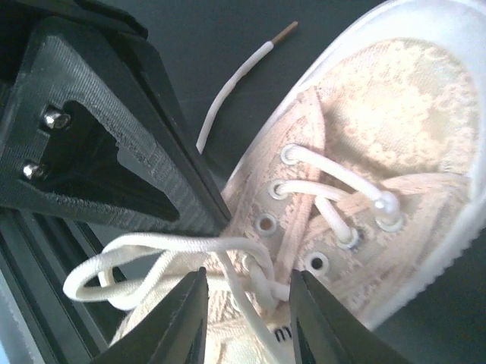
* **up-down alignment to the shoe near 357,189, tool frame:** 2.4 cm up
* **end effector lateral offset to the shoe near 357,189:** 3.8 cm right
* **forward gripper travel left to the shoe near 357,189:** 2.3 cm
